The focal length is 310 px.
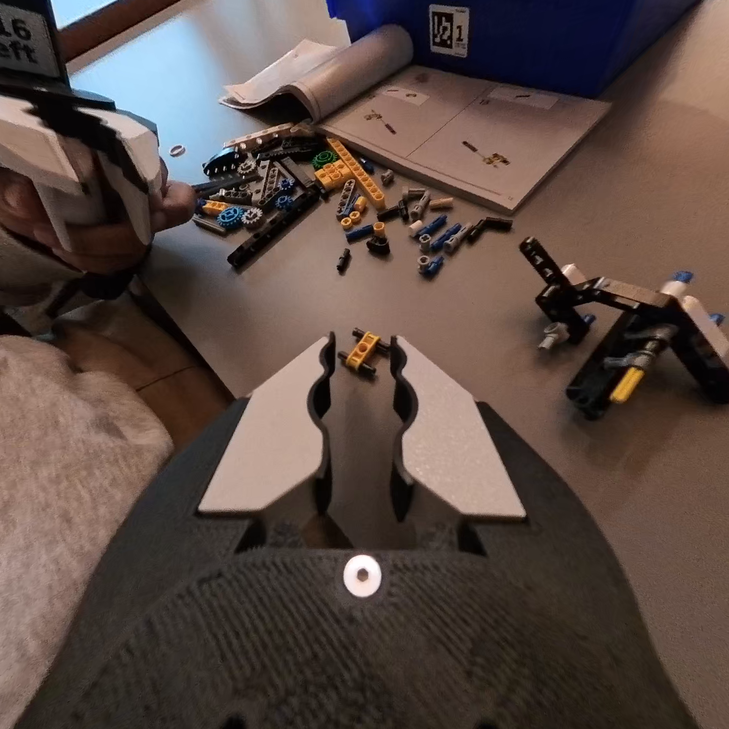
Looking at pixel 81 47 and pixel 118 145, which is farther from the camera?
pixel 81 47

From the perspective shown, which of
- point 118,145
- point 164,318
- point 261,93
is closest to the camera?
point 118,145

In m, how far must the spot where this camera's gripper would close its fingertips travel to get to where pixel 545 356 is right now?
0.091

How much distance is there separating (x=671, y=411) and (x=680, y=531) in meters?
0.048

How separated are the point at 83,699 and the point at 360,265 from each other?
19.9cm

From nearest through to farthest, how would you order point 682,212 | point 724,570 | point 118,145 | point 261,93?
point 724,570 < point 118,145 < point 682,212 < point 261,93

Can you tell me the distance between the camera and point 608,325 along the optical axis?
0.154 meters

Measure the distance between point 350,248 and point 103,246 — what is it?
0.158m

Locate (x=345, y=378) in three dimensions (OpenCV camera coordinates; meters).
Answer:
(-0.011, 0.008, 0.168)

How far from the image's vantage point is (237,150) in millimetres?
268

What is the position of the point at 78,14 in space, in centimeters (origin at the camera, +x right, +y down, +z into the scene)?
(-48.9, -59.9, 52.4)

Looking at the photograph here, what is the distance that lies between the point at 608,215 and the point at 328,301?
0.176 metres

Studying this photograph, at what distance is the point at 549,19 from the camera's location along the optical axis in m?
0.210

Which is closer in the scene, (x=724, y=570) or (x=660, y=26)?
(x=724, y=570)

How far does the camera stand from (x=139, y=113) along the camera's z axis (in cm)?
37.3

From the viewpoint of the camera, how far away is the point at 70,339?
10.03 inches

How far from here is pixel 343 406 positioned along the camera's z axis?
161 mm

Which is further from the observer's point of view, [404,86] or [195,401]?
[404,86]

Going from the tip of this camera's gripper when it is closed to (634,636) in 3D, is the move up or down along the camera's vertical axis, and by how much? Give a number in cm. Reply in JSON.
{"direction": "down", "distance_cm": 5.6}

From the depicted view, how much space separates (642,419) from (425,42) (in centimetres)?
35.4

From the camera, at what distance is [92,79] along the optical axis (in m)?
0.460

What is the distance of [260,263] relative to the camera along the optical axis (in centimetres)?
22.0

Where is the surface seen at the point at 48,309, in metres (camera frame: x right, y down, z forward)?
(-0.287, -0.050, 0.278)

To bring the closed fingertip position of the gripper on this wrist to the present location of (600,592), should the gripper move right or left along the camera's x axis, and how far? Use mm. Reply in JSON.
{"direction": "right", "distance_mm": 40}

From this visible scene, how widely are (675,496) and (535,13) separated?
0.310 m

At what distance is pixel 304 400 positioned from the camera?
9.3cm

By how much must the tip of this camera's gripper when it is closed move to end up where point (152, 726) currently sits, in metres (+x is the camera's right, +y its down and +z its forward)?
(-0.025, 0.058, -0.116)
